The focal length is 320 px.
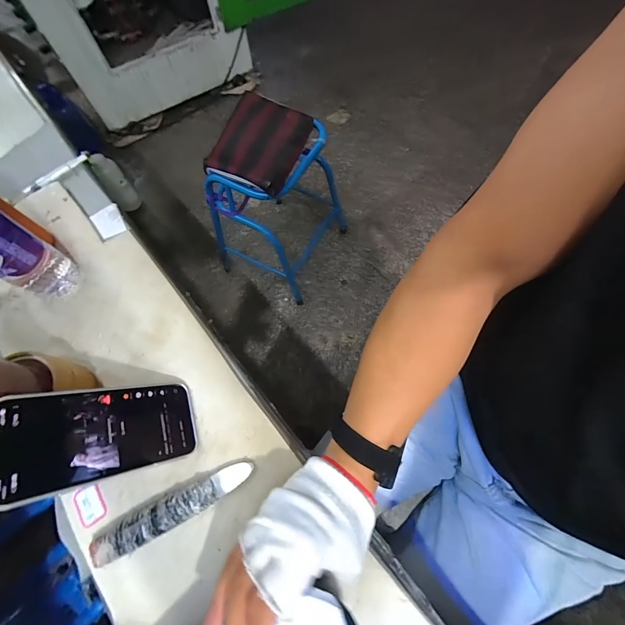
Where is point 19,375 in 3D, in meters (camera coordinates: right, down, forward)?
(-0.280, 0.060, 0.300)

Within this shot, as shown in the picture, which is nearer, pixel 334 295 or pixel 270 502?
pixel 270 502

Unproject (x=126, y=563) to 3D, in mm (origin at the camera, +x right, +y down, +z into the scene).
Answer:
(-179, 242, 305)

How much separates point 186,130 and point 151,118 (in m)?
0.16

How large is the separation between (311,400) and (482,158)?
1370mm

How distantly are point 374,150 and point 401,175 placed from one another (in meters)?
0.19

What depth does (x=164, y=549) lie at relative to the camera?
1.019 feet

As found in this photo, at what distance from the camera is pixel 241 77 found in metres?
1.63

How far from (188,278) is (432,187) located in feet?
3.58

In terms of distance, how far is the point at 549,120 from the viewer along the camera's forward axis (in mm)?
208

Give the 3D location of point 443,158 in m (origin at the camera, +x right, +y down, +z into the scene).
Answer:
(0.591, -0.698, 1.425)

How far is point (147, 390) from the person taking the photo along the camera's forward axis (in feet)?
1.08

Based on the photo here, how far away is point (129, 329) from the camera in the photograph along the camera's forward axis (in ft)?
1.31

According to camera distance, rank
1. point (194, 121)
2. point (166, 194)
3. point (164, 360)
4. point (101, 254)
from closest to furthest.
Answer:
point (164, 360), point (101, 254), point (166, 194), point (194, 121)

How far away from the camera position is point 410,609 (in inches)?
11.38

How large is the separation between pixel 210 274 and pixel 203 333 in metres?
0.92

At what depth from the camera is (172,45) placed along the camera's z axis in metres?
1.42

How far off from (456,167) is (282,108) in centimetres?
91.6

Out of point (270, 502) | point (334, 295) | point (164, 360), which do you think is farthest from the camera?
point (334, 295)

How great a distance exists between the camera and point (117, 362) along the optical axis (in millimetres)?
383

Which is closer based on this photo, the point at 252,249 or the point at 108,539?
the point at 108,539

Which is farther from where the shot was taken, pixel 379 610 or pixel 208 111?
pixel 208 111

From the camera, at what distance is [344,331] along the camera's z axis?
1.15m
